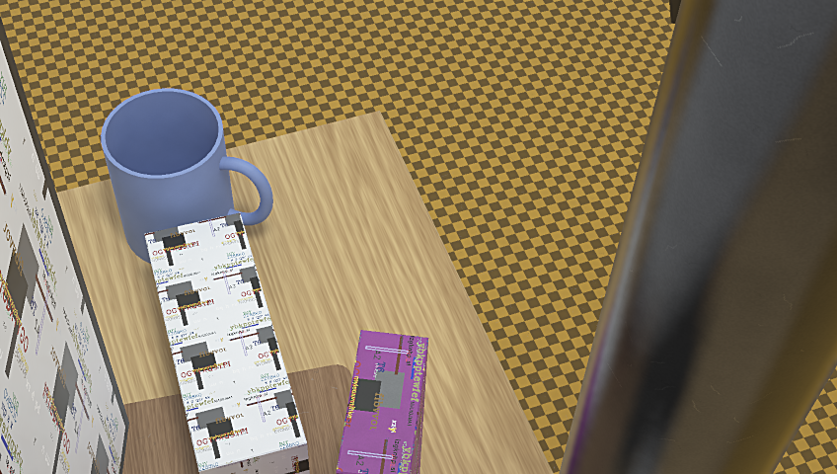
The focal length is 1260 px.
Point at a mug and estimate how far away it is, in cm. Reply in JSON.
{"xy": [171, 147], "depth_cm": 97.5}
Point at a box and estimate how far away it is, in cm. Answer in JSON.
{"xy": [226, 351], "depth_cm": 83.7}
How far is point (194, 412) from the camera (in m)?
0.809
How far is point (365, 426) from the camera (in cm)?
68.5
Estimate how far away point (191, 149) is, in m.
0.976
